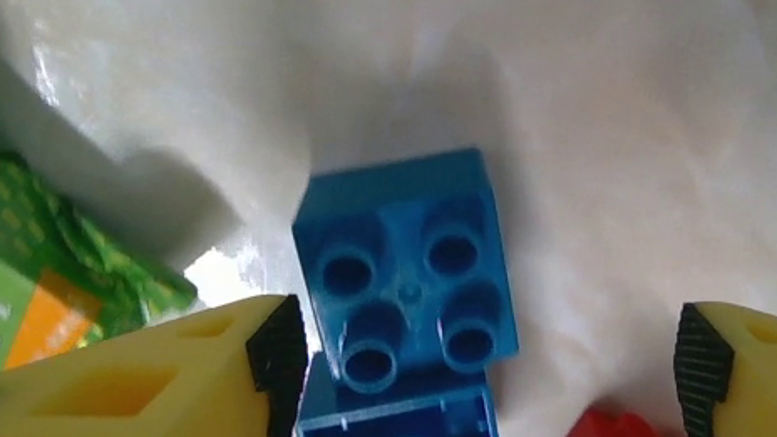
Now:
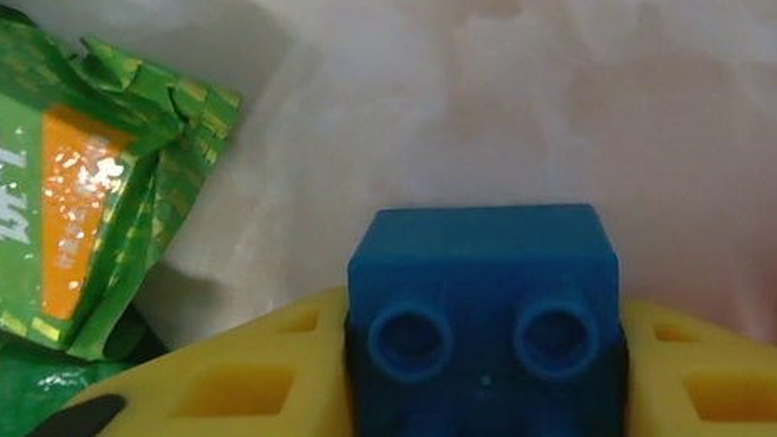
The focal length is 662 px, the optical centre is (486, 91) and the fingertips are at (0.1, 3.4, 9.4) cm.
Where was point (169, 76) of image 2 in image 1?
[144, 273]
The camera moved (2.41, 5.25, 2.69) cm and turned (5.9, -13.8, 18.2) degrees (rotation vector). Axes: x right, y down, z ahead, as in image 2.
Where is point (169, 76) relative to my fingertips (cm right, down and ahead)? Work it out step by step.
In image 1: (144, 273)
Lens distortion: small
With the camera's turn undone = (144, 273) rotated by (-5.9, 13.8, -18.2) degrees = (394, 401)
Parallax in y = 401 − 76 = 325 px
Pixels from centre = 401 − 91 = 310 px
Depth = (focal length × move down − pixels from centre × move ahead) / parallax = (662 × 5.25 − 310 × 2.69) / 325 = (3475.5 − 833.9) / 325 = 2641.6 / 325 = 8.1 cm
Right of the camera = (x − centre x) × depth / focal length = (169 − 486) × 8.1 / 662 = -3.9 cm
Down from the camera = (y − centre y) × depth / focal length = (76 − 91) × 8.1 / 662 = -0.2 cm
From the fingertips = (right, down, depth) − fingertips = (-3.9, -0.2, 8.1) − (0.1, 3.4, 9.4) = (-4.0, -3.6, -1.3) cm
Between the fingers? no
